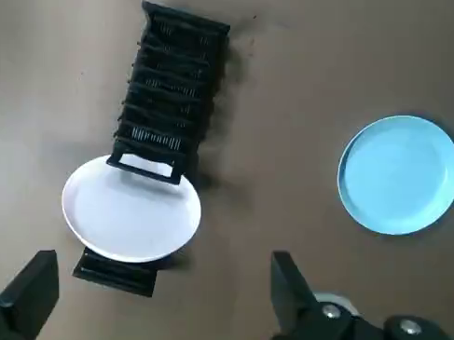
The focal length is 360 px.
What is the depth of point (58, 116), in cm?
56.7
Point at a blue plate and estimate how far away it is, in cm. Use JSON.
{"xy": [400, 166], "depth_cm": 55.4}
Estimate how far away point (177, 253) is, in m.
0.588
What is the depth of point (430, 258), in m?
0.574
